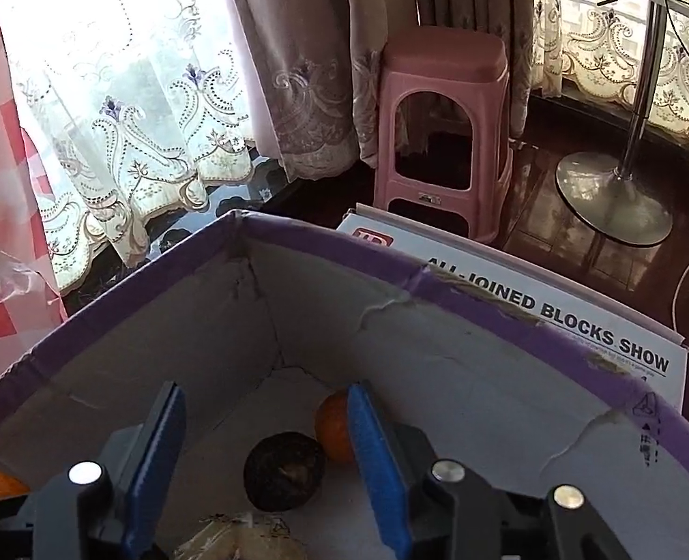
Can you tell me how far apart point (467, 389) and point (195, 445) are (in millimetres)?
149

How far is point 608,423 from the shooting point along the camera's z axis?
0.109 metres

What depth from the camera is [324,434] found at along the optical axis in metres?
0.186

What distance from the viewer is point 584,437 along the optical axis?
0.119 metres

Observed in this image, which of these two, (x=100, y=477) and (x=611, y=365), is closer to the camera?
(x=100, y=477)

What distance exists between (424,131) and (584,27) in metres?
0.739

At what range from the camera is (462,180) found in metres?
1.084

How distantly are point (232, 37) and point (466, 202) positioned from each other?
665mm

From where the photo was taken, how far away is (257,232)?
0.156 m

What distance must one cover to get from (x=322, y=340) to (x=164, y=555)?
0.128 meters

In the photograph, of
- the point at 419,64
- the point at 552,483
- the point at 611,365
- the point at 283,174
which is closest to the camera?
the point at 611,365

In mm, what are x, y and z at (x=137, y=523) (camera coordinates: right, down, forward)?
(-38, 47, 63)

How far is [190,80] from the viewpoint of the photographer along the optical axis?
848 mm

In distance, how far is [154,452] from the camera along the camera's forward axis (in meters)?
0.081

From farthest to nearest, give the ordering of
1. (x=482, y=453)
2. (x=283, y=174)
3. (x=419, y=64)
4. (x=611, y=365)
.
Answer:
1. (x=283, y=174)
2. (x=419, y=64)
3. (x=482, y=453)
4. (x=611, y=365)

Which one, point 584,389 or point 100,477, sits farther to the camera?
point 584,389

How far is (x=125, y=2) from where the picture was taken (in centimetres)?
61.9

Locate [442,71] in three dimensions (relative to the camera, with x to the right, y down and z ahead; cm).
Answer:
(21.8, -42.6, 78.4)

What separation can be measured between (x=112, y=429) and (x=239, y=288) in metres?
0.088

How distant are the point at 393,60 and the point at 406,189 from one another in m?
0.333

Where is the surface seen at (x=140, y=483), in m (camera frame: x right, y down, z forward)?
(-0.039, 0.041, 0.070)

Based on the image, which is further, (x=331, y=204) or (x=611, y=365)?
(x=331, y=204)

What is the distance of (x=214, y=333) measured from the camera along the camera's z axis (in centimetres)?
18.2
